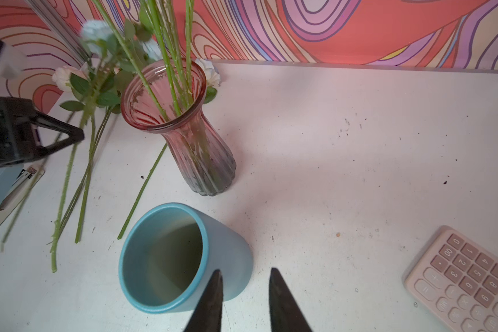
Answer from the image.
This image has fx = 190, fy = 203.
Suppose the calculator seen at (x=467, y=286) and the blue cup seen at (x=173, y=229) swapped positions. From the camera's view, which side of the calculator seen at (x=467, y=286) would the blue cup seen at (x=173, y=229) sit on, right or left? right
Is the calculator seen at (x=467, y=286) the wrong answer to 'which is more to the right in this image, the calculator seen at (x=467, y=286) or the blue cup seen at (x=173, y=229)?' no
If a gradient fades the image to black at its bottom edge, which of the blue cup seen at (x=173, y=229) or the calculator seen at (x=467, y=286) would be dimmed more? the calculator
